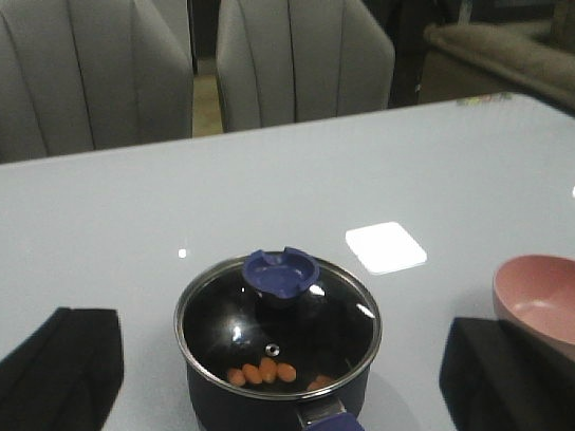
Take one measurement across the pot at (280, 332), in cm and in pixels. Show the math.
Physical size ≈ 15.0 cm
Edge pixels: (191, 402), (367, 373)
Apparent size = √((367 − 191)² + (402 − 373)²) = 178 px
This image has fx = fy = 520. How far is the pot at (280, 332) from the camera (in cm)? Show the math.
Distance = focal length × physical size ÷ apparent size = 520 × 15.0 ÷ 178 = 43.8 cm
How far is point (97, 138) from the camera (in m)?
1.32
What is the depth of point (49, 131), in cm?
124.1
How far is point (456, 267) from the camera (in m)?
0.63
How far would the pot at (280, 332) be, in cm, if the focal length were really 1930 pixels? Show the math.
Distance = focal length × physical size ÷ apparent size = 1930 × 15.0 ÷ 178 = 162.6 cm
